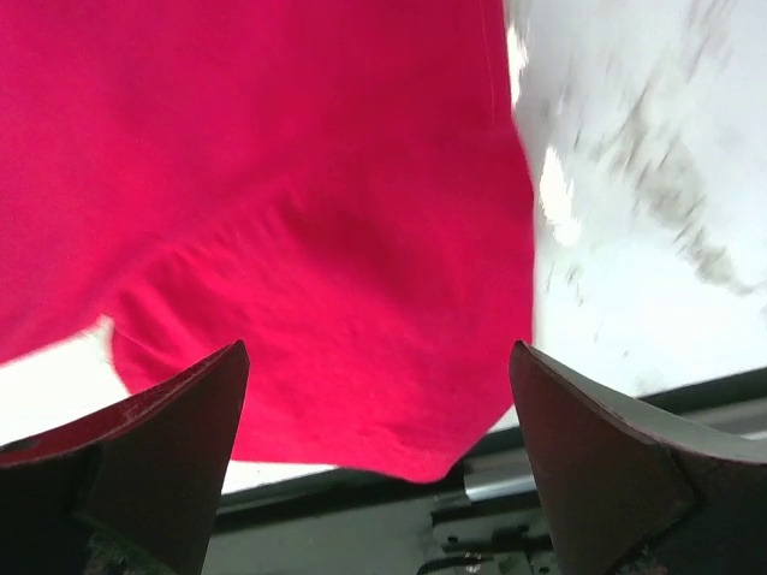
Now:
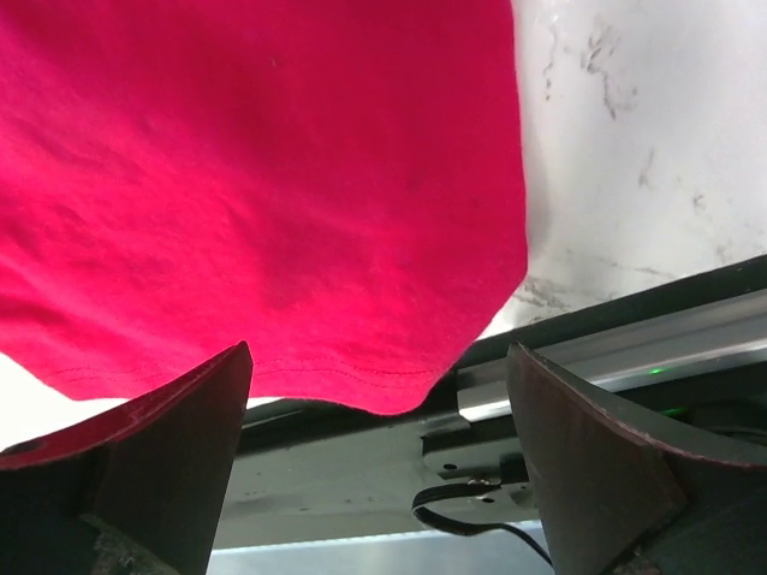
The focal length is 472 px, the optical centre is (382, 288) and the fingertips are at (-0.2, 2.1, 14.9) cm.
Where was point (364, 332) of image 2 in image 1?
[415, 416]
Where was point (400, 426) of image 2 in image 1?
[417, 501]
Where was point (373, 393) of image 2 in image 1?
[412, 464]
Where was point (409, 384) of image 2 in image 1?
[441, 457]
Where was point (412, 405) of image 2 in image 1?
[439, 476]
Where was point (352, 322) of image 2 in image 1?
[407, 408]
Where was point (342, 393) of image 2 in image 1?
[386, 465]
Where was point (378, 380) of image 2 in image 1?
[418, 454]
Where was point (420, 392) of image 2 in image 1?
[446, 465]
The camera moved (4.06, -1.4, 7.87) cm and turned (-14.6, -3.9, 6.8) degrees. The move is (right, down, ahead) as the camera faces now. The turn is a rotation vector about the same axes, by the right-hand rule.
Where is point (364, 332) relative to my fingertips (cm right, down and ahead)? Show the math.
Match in image 1: (415, 416)
Lens distortion: small
Corrected for the turn = (415, 416) rotated by (14.6, 3.9, -6.8) degrees = (453, 287)
Parallax in x = 453 - 364 = 89 px
Pixels from centre = 453 - 382 = 71 px
Depth = (focal length * move right - pixels from centre * move ahead) / parallax = (472 * 4.06 - 71 * 7.87) / 89 = (1916.32 - 558.77) / 89 = 1357.55 / 89 = 15.3 cm
Right of the camera = (x - centre x) * depth / focal length = (364 - 382) * 15.3 / 472 = -0.6 cm
Down from the camera = (y - centre y) * depth / focal length = (332 - 288) * 15.3 / 472 = 1.4 cm
Offset = (right, down, depth) - fingertips = (-0.6, 1.4, 15.3) - (-0.2, 2.1, 14.9) = (-0.4, -0.7, 0.4) cm
Would the fingertips close on that exact spot? maybe
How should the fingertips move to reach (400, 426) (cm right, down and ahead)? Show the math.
Match in image 1: (417, 501)
Lens distortion: small
Corrected for the turn = (417, 501) rotated by (14.6, 3.9, -6.8) degrees = (462, 363)
Parallax in y = 363 - 426 = -63 px
Pixels from centre = 363 - 288 = 75 px
Depth = (focal length * move down - pixels from centre * move ahead) / parallax = (472 * (-1.4) - 75 * 7.87) / (-63) = (-660.8 - 590.25) / (-63) = -1251.05 / (-63) = 19.9 cm
Right of the camera = (x - centre x) * depth / focal length = (400 - 382) * 19.9 / 472 = 0.8 cm
Down from the camera = (y - centre y) * depth / focal length = (426 - 288) * 19.9 / 472 = 5.8 cm
Offset = (right, down, depth) - fingertips = (0.8, 5.8, 19.9) - (-0.2, 2.1, 14.9) = (1.0, 3.7, 5.0) cm
Would the fingertips close on that exact spot? no
